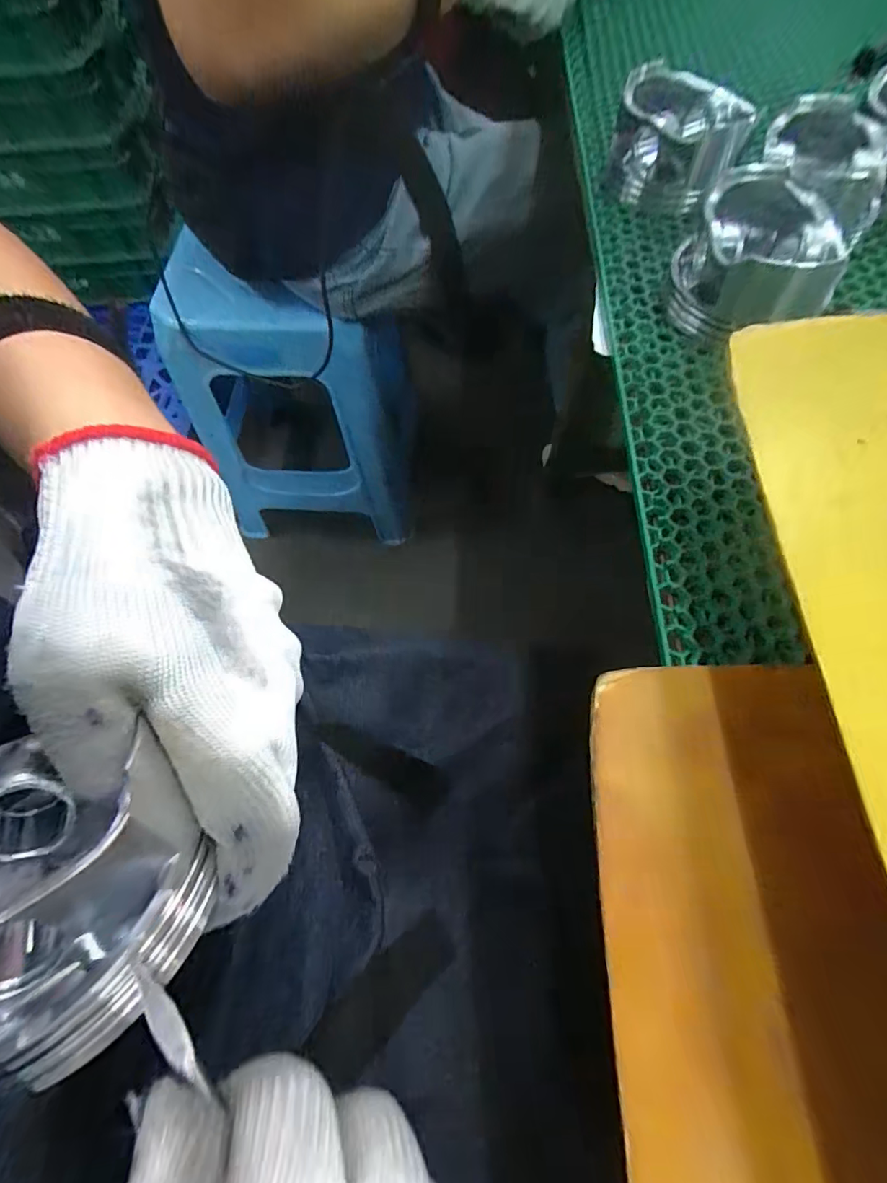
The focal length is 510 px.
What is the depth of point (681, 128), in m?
0.32
